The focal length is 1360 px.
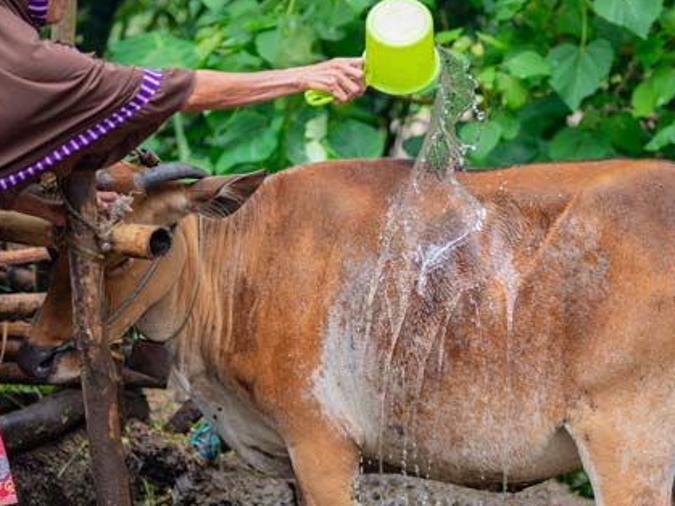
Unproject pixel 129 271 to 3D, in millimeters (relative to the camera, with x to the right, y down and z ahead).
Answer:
(-664, 59, 4354)

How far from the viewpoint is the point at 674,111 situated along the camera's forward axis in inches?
256

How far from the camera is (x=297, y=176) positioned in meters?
4.59

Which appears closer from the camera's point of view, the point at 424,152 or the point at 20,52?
the point at 20,52

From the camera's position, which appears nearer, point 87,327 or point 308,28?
point 87,327

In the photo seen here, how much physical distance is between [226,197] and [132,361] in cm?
80

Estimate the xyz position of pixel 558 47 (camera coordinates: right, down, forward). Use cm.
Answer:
(101, -94, 628)

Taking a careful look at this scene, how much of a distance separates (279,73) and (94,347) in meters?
0.92

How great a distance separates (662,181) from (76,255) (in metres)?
1.81

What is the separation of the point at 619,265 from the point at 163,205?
4.64 ft

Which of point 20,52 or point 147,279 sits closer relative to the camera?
point 20,52

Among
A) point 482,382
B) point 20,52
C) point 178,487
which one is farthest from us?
point 178,487

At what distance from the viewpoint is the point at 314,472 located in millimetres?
4373

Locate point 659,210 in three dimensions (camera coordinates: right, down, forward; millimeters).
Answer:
(983, -130, 4167)

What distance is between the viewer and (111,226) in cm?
377

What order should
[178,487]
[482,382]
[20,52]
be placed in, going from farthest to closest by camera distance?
[178,487]
[482,382]
[20,52]

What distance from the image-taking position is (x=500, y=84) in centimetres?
634

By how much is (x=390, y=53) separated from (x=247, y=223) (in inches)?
40.9

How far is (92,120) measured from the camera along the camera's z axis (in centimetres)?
340

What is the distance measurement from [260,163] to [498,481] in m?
2.82

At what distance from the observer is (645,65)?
6356mm

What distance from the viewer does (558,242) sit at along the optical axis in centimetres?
419

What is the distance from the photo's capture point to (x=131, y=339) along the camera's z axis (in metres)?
5.89
